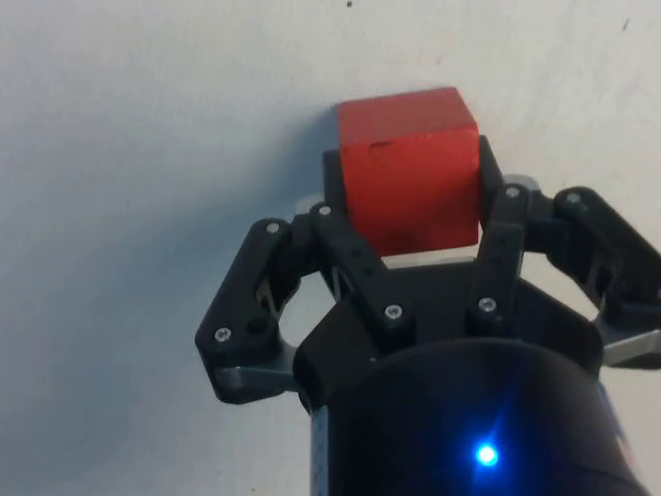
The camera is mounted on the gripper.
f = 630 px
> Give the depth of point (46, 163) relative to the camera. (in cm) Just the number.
27.2
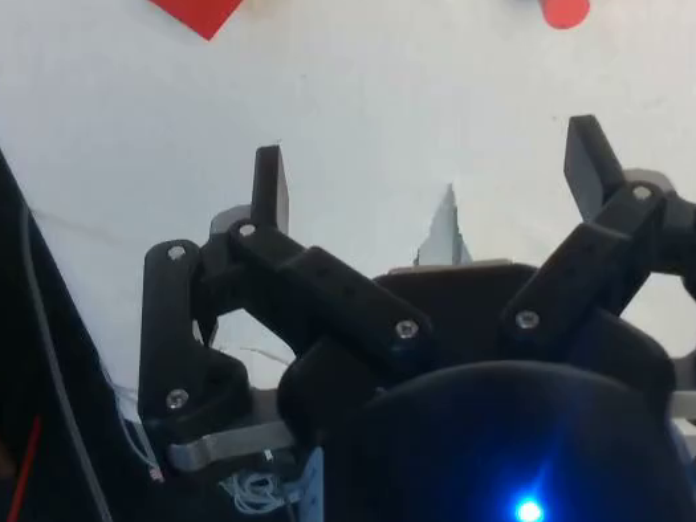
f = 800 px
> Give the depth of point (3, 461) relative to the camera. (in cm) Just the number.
116.5
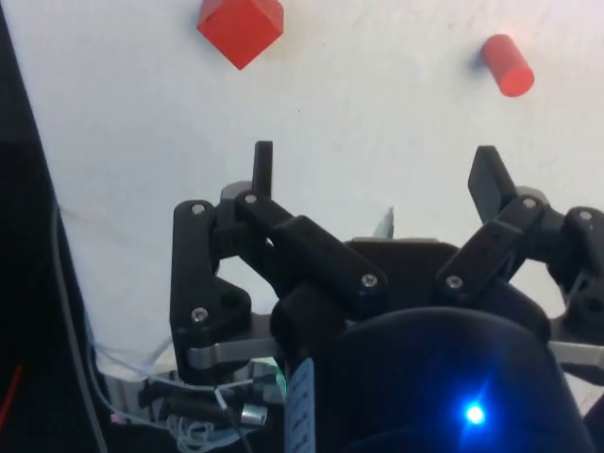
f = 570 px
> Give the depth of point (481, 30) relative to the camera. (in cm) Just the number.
51.3
